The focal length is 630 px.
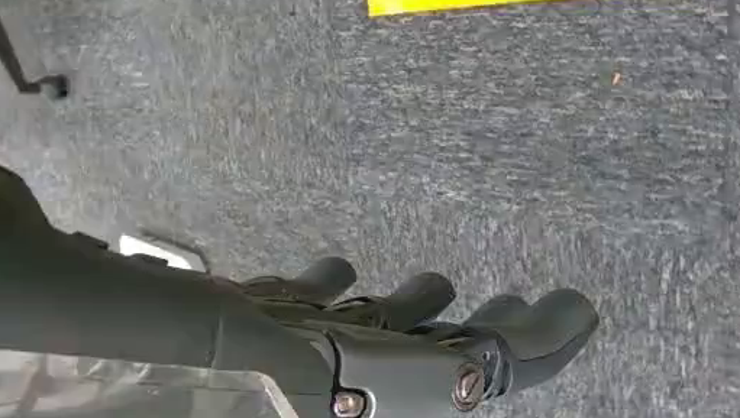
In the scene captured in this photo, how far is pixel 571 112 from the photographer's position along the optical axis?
69.6 cm

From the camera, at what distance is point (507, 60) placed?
736 millimetres

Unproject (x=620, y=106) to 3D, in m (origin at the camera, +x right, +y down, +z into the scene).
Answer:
(0.270, -0.111, 0.654)

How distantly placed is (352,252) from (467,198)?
0.245 meters

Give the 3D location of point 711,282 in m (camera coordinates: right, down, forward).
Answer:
(0.357, 0.077, 0.641)

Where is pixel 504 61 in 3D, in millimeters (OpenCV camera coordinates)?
(163, -179, 738)

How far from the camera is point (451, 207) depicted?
849 millimetres

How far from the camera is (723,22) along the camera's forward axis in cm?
56.5

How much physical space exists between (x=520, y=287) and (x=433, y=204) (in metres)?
0.162

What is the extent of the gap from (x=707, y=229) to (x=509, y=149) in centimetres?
24.1

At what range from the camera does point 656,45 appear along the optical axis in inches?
24.13

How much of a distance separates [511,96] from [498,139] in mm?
58

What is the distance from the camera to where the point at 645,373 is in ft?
2.356

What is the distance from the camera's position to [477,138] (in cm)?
79.2

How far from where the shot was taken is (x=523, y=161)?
75.4cm

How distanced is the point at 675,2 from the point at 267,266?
81.6cm

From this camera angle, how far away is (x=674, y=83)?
611mm

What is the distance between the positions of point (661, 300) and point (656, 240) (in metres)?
0.068
